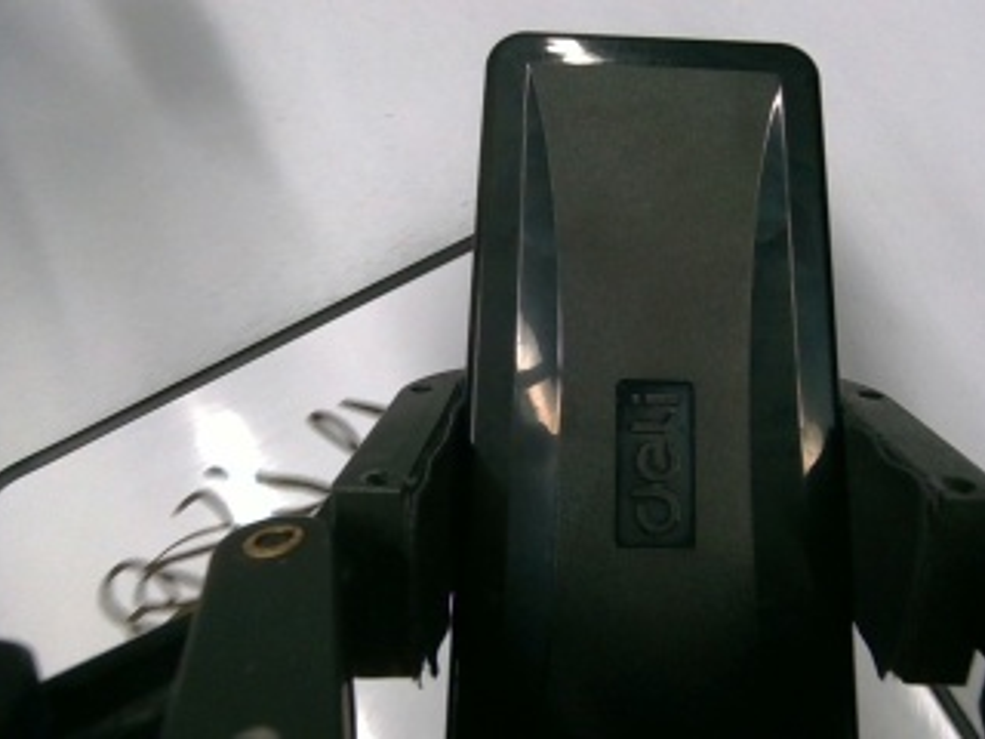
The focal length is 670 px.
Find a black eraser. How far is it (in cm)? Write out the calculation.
Pixel: (654, 383)
Endpoints: (472, 386), (832, 386)
Apparent size = 832 − 472 = 360 px
True size ≈ 4.1 cm
Distance from the camera = focal length × true size ÷ apparent size = 670 × 4.1 ÷ 360 = 7.6 cm
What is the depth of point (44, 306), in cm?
15.3
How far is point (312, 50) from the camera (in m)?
0.17
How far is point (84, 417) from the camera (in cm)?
14.6
